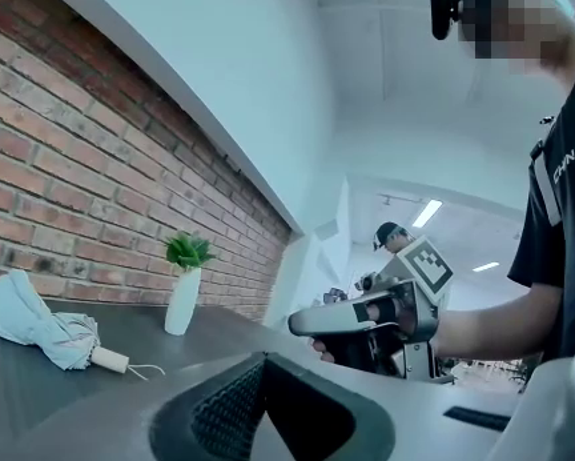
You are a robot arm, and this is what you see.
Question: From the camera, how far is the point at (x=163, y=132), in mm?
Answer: The camera is 573 mm from the point at (x=163, y=132).

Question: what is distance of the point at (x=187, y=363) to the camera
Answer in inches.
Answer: The depth is 14.0 in.

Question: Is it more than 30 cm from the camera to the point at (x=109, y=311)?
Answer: yes

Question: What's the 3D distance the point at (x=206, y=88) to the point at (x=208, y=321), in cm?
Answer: Around 82.0 cm, point to point.

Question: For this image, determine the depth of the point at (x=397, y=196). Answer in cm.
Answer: Maybe 363.0 cm.

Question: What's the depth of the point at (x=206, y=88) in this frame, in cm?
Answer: 55.0 cm.

